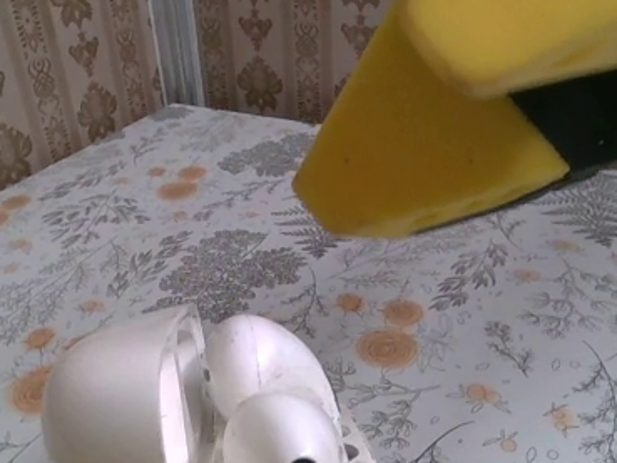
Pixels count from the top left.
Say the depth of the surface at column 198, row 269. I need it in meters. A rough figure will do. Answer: Looks like 0.52 m.
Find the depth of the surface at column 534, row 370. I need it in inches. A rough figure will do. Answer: About 16 in.
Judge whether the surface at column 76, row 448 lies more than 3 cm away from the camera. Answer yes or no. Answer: Yes.
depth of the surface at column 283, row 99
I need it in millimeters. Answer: Its depth is about 858 mm.
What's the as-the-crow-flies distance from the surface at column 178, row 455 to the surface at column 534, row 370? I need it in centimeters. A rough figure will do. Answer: ~38 cm
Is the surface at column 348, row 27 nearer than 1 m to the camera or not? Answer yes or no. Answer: Yes.
